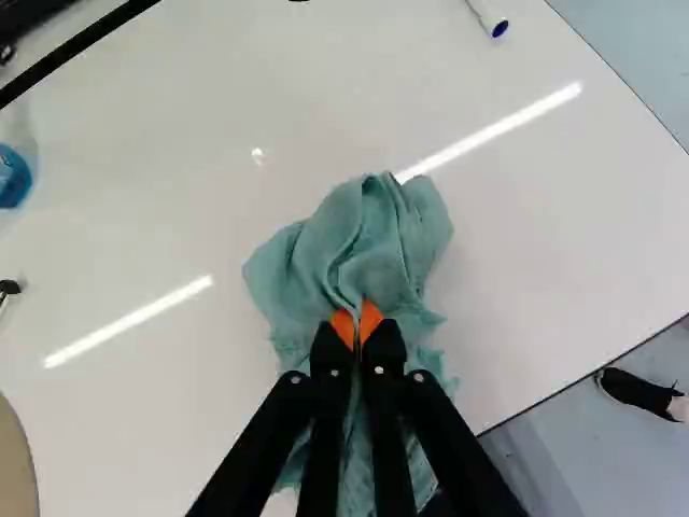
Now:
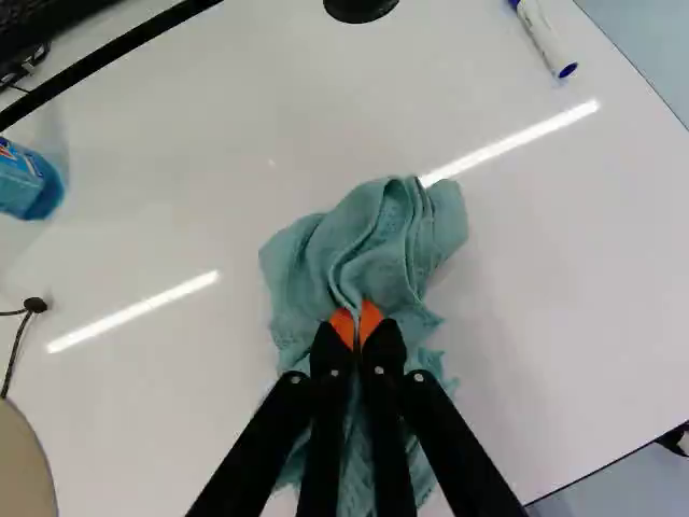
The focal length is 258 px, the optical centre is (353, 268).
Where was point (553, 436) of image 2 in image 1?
[497, 369]
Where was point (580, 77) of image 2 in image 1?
[514, 35]
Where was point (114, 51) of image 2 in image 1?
[75, 47]
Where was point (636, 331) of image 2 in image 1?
[572, 267]
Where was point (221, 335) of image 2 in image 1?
[185, 303]
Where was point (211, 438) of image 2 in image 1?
[180, 399]
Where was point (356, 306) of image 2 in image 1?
moved
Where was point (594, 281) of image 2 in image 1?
[530, 224]
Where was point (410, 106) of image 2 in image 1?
[354, 75]
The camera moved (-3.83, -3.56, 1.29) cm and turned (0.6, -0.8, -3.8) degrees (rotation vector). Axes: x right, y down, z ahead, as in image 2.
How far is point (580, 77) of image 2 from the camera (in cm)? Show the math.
Same point in image 1: (514, 35)
Lens distortion: too large to triangulate
Depth ≈ 23.9 cm
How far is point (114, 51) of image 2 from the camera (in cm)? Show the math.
Same point in image 1: (75, 47)
Lens distortion: too large to triangulate
Depth ≈ 31.8 cm
